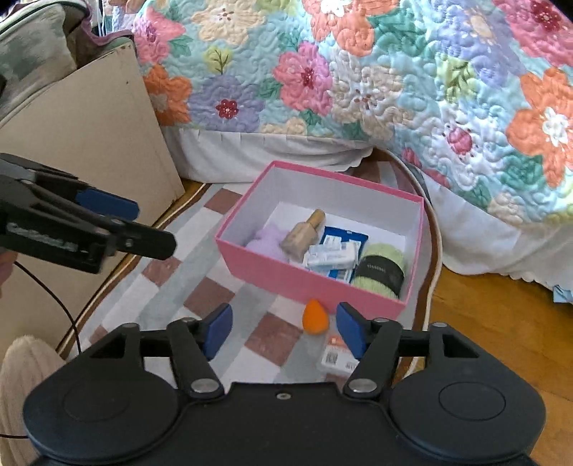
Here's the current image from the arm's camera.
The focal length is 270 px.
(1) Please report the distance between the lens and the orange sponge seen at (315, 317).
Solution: 37.3 cm
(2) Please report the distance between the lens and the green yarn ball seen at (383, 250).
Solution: 39.0 cm
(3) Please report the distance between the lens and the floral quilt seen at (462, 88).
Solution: 23.4 cm
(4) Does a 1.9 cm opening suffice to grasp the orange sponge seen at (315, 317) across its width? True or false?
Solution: False
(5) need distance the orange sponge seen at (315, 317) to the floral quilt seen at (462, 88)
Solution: 37.6 cm
